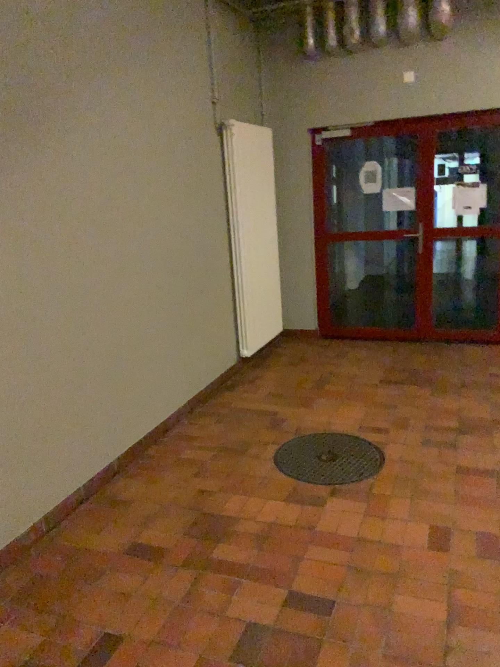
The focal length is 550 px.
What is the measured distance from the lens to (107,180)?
10.5 ft

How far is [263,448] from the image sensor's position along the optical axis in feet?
11.5

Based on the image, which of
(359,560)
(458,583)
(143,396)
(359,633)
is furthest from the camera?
(143,396)

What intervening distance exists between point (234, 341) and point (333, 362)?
907mm

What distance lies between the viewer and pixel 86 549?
2.59 m

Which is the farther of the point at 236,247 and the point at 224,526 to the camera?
the point at 236,247

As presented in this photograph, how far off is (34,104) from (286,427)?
2451 millimetres

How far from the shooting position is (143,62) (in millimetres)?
3473

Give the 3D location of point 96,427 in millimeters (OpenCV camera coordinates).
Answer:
(-872, 578, 3166)

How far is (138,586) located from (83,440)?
97 centimetres

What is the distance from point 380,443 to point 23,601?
2.14 metres

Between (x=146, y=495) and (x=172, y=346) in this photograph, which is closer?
(x=146, y=495)

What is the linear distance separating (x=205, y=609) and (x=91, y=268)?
1842 millimetres

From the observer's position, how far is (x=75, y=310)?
2967 millimetres

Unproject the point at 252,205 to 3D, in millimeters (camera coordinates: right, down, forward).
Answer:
(33, -1068, 4918)

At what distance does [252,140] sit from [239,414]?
96.8 inches

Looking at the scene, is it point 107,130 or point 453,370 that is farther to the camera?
point 453,370

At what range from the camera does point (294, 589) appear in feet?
7.38

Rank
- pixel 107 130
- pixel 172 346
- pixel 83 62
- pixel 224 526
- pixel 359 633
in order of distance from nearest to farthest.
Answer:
pixel 359 633 < pixel 224 526 < pixel 83 62 < pixel 107 130 < pixel 172 346

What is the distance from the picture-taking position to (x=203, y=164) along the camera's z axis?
4359 mm

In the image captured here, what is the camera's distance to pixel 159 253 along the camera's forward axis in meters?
3.75

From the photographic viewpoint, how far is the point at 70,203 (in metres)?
2.90

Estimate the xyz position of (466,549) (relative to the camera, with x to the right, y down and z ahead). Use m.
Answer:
(0.94, 0.97, 2.41)
